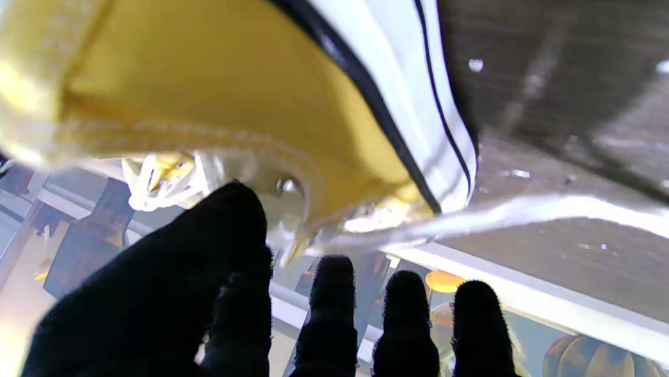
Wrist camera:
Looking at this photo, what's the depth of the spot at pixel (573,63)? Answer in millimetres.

~88 millimetres.

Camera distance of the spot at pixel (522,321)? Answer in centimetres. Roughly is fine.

~43 centimetres.

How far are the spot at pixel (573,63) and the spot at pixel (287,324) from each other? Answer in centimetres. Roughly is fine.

~49 centimetres.

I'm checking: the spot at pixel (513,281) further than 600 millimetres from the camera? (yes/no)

No.

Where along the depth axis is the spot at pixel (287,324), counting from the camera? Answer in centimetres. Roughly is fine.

~50 centimetres.

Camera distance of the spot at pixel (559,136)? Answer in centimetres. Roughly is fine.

~12 centimetres.

